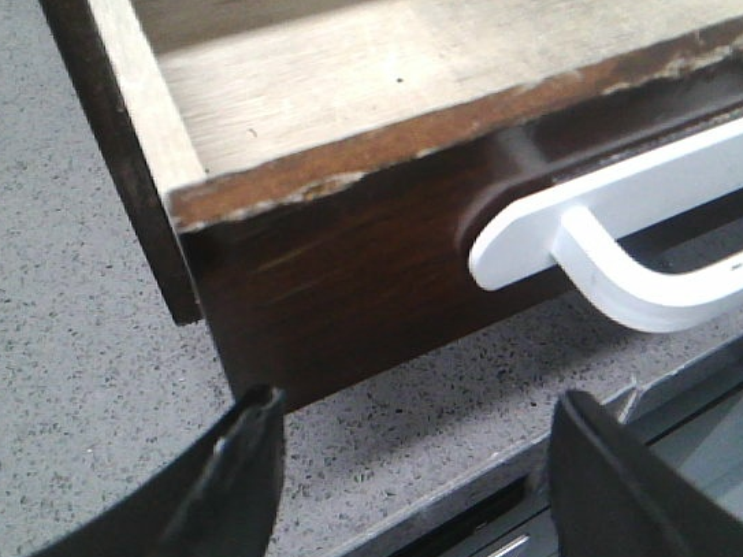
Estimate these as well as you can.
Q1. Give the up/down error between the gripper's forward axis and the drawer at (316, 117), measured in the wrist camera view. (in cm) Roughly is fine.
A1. About 3 cm up.

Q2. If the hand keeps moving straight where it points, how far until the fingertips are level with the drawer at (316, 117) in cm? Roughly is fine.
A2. I'd say 16 cm.

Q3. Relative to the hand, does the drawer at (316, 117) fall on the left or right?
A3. The answer is left.

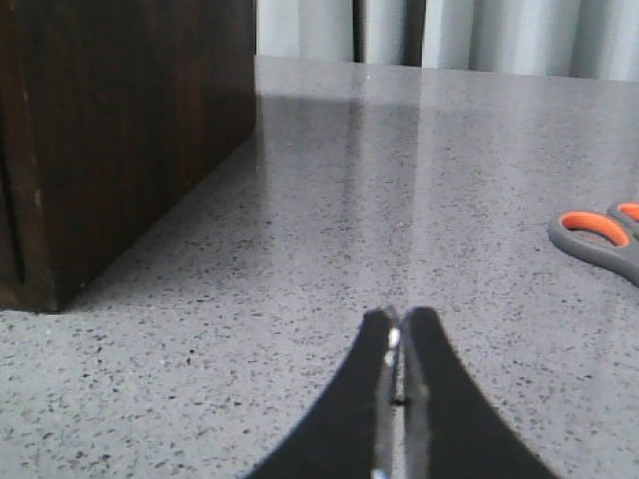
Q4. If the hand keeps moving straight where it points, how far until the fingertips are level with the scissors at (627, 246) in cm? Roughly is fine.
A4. I'd say 21 cm.

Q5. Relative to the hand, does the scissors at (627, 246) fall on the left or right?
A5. The answer is right.

